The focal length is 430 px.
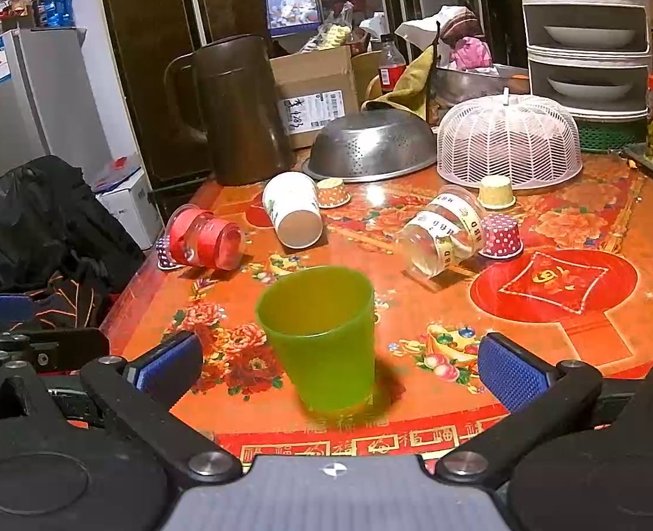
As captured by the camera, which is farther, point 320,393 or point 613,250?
point 613,250

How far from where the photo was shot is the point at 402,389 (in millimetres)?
298

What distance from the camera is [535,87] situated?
26.32 inches

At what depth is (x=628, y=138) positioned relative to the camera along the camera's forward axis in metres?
0.552

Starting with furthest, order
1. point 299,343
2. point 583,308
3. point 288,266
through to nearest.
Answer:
point 288,266 → point 583,308 → point 299,343

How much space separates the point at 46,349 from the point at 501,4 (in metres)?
1.460

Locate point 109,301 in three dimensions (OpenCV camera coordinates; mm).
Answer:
(-581, 105, 1060)

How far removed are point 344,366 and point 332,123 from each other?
564 mm

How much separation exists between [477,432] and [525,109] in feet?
1.435

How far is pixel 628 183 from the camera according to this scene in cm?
47.9

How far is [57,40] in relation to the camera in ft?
4.351

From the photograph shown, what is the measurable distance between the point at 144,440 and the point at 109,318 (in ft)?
1.443

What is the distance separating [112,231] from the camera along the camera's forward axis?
1133 mm

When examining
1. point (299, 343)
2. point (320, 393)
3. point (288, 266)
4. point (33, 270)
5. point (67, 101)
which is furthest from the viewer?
point (67, 101)

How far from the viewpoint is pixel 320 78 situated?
2.616 feet

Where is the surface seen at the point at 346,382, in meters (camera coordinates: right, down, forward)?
(0.012, 0.074, 0.268)

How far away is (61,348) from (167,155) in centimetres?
133.3

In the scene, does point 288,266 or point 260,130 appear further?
point 260,130

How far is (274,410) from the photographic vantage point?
0.304 meters

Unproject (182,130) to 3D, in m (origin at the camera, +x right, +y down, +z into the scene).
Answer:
(-0.260, -0.238, 0.722)

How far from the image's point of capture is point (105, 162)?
173.0 cm

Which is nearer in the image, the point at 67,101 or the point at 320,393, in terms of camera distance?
the point at 320,393

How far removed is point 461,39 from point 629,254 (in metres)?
0.573
